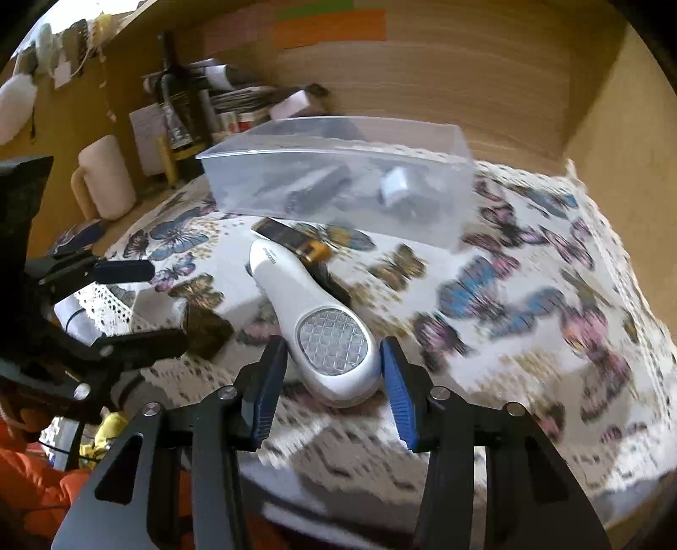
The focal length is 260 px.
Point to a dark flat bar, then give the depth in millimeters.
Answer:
[292, 238], 208 millimeters

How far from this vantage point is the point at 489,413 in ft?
0.211

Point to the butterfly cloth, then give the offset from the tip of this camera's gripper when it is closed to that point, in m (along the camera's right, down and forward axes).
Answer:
[528,305], offset (0.123, -0.021, 0.001)

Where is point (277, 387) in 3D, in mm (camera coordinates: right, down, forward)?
(-22, 43, 97)

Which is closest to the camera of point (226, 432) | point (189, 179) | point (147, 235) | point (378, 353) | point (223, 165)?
point (226, 432)

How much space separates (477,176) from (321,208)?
23.9 centimetres

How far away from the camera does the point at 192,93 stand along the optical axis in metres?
0.290

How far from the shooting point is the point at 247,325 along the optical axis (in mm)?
161

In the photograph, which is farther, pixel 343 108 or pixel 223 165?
pixel 343 108

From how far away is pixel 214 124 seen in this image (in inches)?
13.93

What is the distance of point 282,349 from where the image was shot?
11.0 cm

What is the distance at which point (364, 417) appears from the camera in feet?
0.367

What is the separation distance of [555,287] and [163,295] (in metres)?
0.301

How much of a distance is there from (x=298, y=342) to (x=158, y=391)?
0.100m

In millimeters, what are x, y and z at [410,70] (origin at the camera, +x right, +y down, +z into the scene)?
(126, -336, 304)

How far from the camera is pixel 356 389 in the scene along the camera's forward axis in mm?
104

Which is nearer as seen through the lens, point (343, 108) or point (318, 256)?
point (318, 256)

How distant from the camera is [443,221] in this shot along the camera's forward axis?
0.185 meters

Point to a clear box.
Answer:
(338, 169)

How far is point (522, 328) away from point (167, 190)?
527mm
